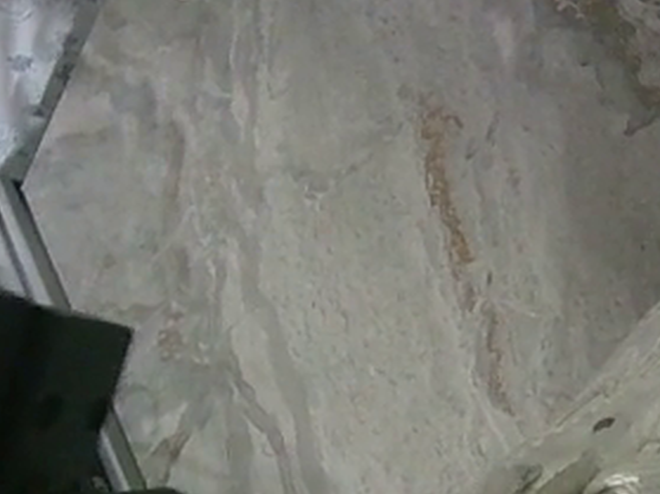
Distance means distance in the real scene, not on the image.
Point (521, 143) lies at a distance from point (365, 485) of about 12.7 cm.
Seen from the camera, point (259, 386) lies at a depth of 37.9 cm.
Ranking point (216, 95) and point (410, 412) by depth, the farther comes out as point (216, 95).
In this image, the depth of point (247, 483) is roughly 37.0 cm.
